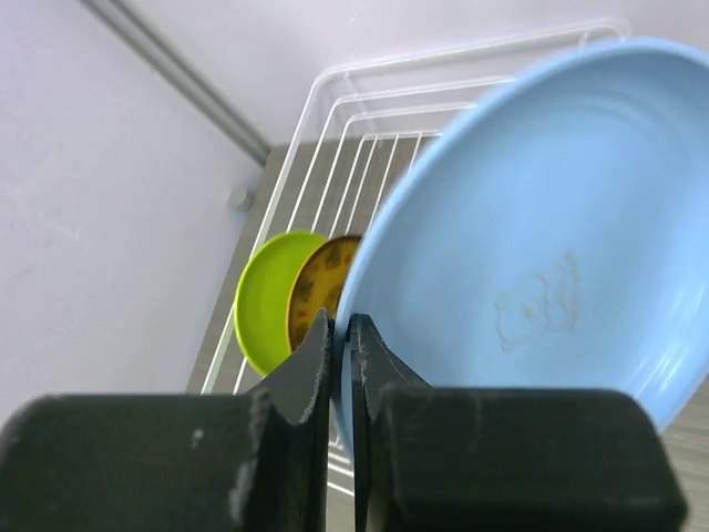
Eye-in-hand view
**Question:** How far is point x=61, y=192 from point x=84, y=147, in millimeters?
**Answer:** 55

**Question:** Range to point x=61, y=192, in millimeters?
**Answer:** 448

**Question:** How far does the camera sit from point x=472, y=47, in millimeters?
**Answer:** 413

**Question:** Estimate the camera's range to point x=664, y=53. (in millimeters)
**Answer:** 136

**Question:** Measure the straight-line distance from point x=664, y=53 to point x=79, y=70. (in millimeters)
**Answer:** 524

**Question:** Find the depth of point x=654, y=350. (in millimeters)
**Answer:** 204

